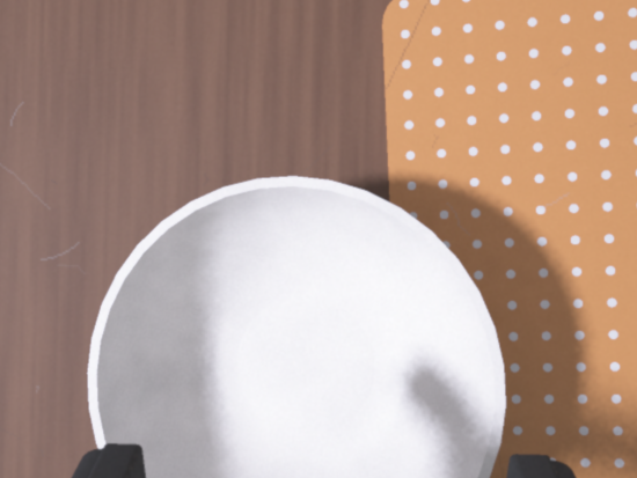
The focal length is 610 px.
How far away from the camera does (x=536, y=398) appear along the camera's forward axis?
217mm

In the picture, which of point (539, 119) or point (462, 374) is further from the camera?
point (539, 119)

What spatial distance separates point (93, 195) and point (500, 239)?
15.7 cm

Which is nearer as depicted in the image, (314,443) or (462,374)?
(462,374)

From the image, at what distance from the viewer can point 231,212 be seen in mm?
201

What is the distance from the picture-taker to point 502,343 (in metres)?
0.219

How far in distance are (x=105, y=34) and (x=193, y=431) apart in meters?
0.158

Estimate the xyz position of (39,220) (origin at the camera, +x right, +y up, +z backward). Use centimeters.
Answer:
(-11.3, 0.7, -24.6)

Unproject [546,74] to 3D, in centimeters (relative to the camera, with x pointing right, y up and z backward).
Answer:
(8.0, 5.8, -21.9)

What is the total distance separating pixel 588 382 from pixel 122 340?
0.529 ft

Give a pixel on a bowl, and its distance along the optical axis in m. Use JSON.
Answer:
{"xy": [299, 363], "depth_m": 0.224}

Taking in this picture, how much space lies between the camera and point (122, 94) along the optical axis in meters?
0.242

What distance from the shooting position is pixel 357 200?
7.35 inches

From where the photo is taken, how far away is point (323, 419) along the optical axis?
0.223m

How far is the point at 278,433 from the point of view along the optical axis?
0.225m

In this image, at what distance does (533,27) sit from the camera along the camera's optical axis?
8.64 inches

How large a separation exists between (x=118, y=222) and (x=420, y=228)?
0.407ft
